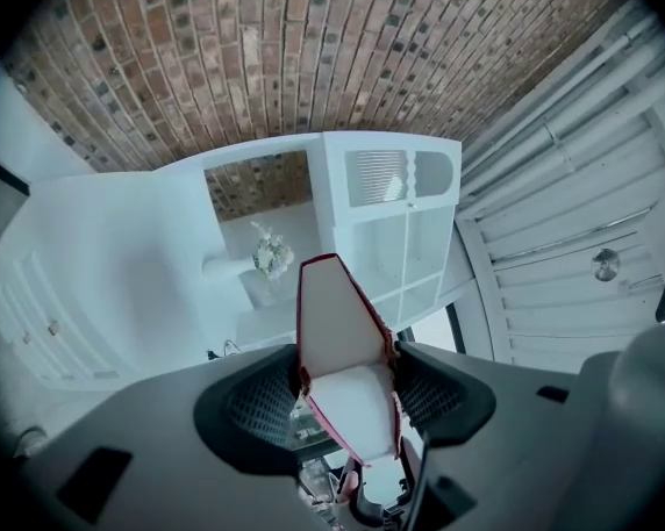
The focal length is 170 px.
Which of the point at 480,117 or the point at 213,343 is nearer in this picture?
the point at 213,343

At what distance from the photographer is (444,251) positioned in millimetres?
890

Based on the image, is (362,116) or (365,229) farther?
(365,229)

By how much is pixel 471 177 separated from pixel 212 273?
1.84 metres

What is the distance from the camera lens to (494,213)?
127.0 cm

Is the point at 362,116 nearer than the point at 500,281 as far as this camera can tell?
Yes

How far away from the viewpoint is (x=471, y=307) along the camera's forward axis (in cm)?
157.0

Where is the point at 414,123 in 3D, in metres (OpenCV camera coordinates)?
(0.433, -0.777, 0.732)

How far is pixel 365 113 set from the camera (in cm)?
63.9

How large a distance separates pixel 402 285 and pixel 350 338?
2.839 ft

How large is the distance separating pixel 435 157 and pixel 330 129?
1.645ft

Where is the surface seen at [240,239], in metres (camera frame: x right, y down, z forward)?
(-0.673, -0.182, 1.204)

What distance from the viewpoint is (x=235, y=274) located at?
2.193 ft

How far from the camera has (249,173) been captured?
83.7 cm

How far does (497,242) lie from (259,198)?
216.8 cm

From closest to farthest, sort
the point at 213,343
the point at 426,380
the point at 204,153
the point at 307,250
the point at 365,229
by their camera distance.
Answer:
the point at 426,380, the point at 204,153, the point at 213,343, the point at 365,229, the point at 307,250

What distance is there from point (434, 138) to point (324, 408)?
2.828ft

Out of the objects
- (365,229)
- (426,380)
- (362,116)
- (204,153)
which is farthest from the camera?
(365,229)

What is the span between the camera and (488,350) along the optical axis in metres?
1.42

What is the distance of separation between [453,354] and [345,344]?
2.05 inches

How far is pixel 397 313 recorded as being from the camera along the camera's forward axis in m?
0.99

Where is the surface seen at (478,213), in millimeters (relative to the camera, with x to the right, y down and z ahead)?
(1488, -537, 1413)

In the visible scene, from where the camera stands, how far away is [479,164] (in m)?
0.98
